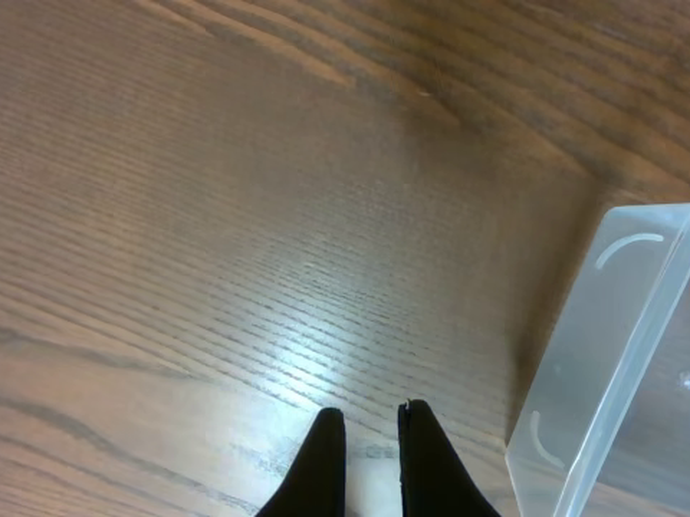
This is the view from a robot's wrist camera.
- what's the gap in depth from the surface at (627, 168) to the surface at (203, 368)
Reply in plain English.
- Roughly 4.1 cm farther from the camera.
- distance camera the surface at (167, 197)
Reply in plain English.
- 26.2 cm or so.
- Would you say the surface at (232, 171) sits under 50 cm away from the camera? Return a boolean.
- True
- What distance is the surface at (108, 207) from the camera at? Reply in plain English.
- Close to 26.6 cm.
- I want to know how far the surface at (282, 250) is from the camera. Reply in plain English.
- 26.1 cm.
